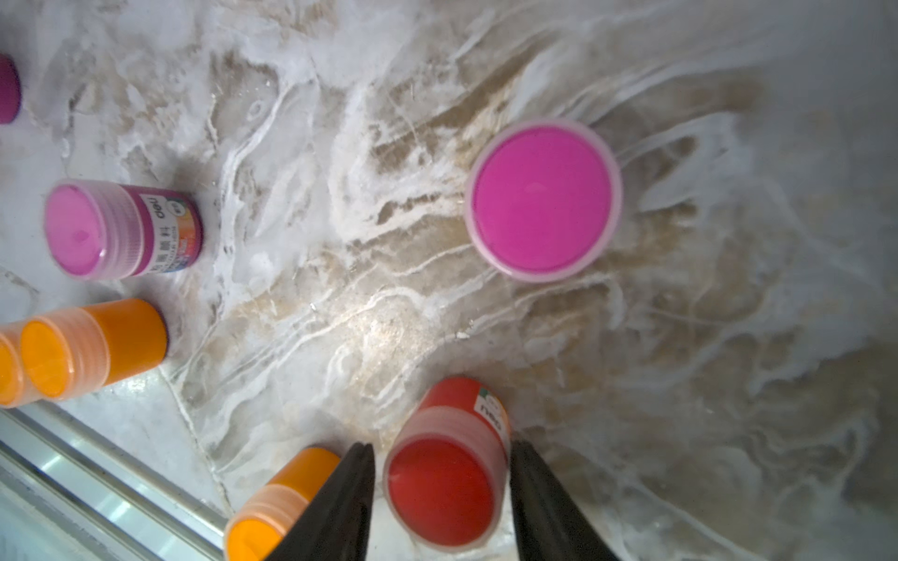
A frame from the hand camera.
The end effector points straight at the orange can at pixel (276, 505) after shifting 57 mm left and 24 mm down.
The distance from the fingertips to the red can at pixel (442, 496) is 14 mm.
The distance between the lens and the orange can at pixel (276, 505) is 106 mm.
